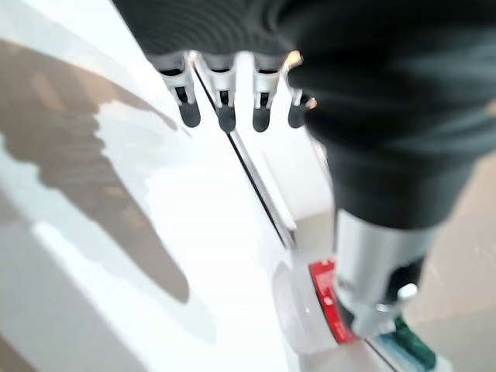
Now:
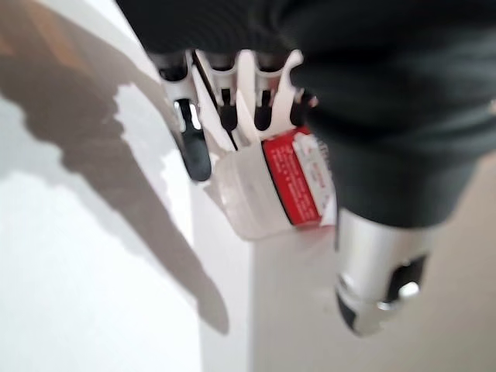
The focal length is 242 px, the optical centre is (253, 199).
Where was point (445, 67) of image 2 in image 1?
on the gripper
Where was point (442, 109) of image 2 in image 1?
on the gripper
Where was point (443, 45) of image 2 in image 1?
on the gripper
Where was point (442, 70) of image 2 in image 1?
on the gripper
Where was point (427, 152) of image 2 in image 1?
on the gripper
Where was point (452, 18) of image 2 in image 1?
on the gripper
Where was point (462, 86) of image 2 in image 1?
on the gripper
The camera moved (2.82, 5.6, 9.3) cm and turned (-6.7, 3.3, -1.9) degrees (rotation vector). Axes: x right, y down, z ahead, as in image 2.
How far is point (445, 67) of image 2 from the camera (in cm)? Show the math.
Match in image 1: it moves with the camera, so can't triangulate
Depth by eye ~ 4.3 cm
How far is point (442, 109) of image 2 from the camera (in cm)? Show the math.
Match in image 1: it moves with the camera, so can't triangulate
Depth by eye ~ 4.7 cm
